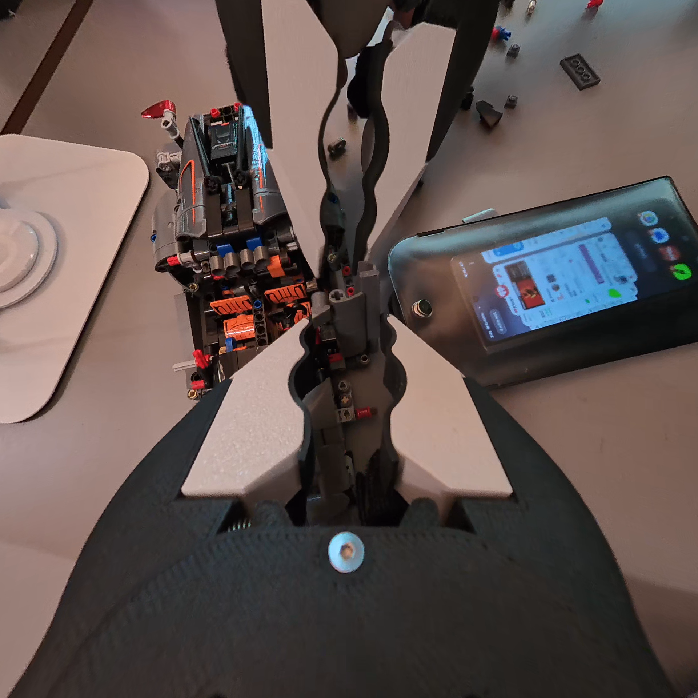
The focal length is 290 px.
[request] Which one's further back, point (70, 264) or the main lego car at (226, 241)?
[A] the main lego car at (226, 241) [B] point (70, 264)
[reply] B
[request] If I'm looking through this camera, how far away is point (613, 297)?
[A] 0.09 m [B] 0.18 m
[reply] B
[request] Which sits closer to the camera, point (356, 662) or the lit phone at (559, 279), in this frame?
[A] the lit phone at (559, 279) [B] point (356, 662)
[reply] B
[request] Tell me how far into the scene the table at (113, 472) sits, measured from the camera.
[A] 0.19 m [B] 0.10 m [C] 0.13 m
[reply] A
